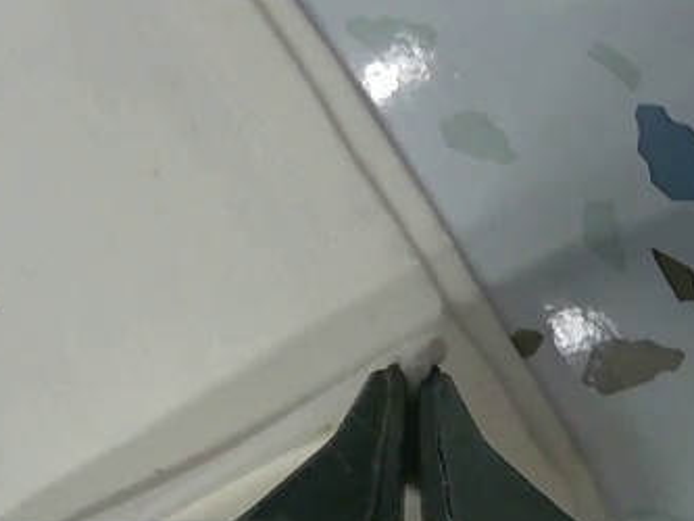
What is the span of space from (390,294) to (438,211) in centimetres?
2.3

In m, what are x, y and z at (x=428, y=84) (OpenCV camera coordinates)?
(0.016, -0.034, 0.161)

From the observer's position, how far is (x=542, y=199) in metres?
0.159

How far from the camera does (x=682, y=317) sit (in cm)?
15.4

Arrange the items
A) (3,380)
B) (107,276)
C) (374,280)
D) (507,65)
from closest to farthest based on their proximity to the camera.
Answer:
(507,65), (374,280), (107,276), (3,380)

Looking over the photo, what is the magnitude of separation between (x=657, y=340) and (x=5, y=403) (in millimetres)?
192

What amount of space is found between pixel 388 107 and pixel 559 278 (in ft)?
0.160

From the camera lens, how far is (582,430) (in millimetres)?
172

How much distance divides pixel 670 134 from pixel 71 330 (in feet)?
0.536

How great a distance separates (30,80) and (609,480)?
164mm

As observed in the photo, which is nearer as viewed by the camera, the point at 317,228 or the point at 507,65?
the point at 507,65

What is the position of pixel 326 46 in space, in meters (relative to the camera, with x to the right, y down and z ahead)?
(-0.004, -0.043, 0.168)

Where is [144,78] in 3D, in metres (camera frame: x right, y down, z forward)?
(-0.045, -0.041, 0.190)

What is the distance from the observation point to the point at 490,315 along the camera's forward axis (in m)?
0.172

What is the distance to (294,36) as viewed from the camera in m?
0.170

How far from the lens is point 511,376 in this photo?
175 mm

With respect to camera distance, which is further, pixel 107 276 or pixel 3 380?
pixel 3 380

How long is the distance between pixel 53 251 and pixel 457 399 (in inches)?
5.39

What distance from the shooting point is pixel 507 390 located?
17.7cm

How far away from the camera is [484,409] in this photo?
0.590ft

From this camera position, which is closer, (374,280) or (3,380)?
(374,280)

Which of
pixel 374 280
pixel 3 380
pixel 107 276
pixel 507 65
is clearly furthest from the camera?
pixel 3 380

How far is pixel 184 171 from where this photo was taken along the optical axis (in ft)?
0.638
